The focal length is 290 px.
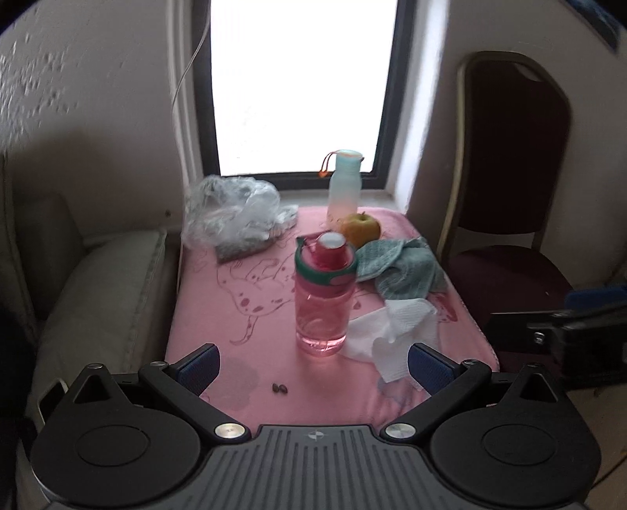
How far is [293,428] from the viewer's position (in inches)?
2.38

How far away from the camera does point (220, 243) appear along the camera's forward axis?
0.51 metres

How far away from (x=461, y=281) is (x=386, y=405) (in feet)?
1.06

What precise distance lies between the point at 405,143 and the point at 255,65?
42.8 cm

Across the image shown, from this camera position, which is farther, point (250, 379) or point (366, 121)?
point (366, 121)

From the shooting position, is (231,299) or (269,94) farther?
(269,94)

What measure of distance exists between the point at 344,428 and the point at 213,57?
0.72 metres

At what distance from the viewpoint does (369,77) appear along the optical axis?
60.2 centimetres

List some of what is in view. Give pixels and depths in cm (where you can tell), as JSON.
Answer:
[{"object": "pink bottle", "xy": [323, 298], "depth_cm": 30.6}, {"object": "apple", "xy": [361, 230], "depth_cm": 53.1}, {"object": "pink table cloth", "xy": [220, 290], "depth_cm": 47.4}, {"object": "green cloth", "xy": [404, 271], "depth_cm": 46.3}, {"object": "white paper towel", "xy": [396, 334]}, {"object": "pale bottle", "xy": [344, 184], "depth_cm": 56.0}]

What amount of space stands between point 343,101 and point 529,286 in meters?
0.63

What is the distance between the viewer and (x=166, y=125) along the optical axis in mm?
452

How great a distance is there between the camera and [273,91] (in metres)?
0.59

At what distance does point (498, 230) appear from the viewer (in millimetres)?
637

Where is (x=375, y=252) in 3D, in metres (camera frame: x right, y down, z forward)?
(0.102, -0.039, 0.515)

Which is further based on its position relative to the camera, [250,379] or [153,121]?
[153,121]

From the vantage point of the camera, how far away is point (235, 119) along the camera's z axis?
2.027 ft

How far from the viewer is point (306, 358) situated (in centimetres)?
39.7

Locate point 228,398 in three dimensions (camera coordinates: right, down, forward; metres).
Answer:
(-0.117, 0.162, 0.344)
